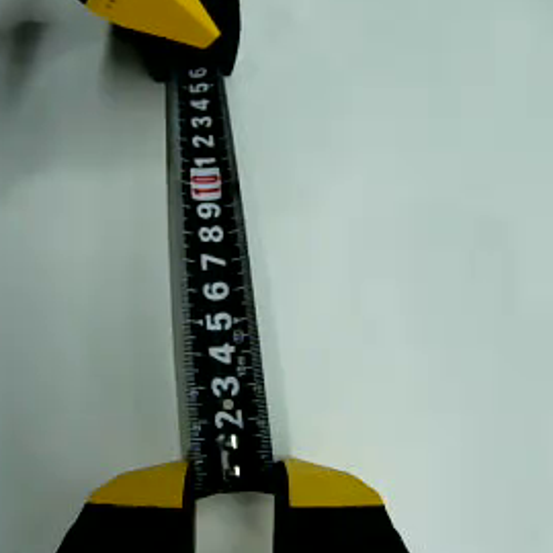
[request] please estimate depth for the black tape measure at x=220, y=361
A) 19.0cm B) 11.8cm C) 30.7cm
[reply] B
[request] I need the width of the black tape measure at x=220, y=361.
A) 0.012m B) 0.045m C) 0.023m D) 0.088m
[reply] C
